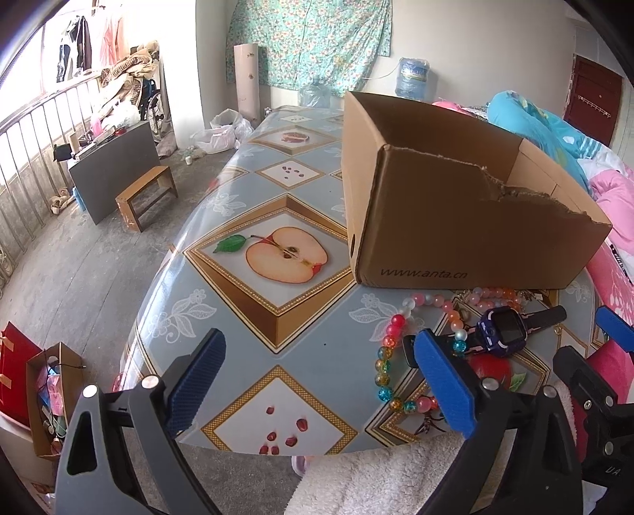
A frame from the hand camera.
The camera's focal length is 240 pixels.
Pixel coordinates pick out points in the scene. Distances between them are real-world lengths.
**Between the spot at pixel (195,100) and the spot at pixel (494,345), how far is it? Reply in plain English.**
distance from the spot at pixel (494,345) to the spot at pixel (195,100) is roughly 78.9 inches

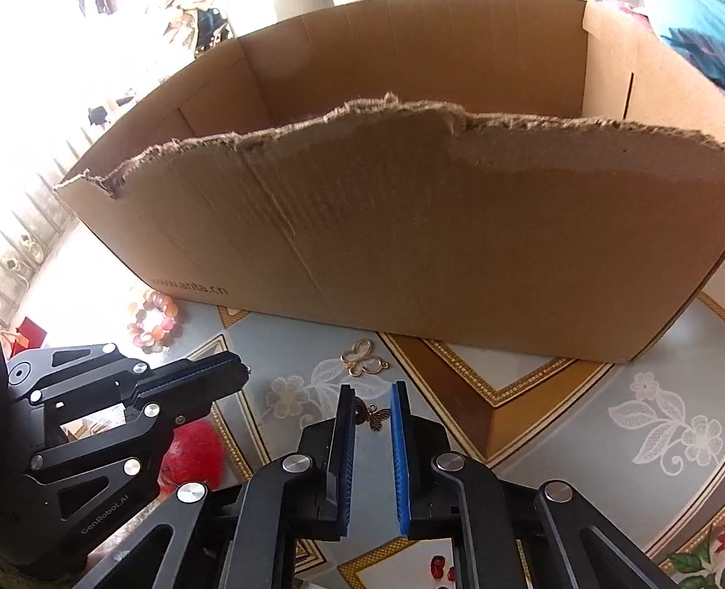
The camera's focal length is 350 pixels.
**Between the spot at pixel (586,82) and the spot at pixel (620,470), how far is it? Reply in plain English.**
distance from the spot at pixel (620,470) to the spot at pixel (586,82) is roughly 8.8 inches

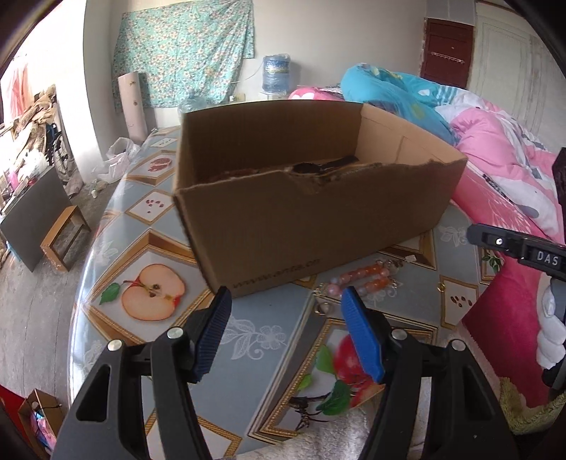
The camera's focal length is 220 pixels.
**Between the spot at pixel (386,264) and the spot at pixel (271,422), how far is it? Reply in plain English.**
distance from the spot at pixel (271,422) to the spot at pixel (386,264) is roughly 7.5 inches

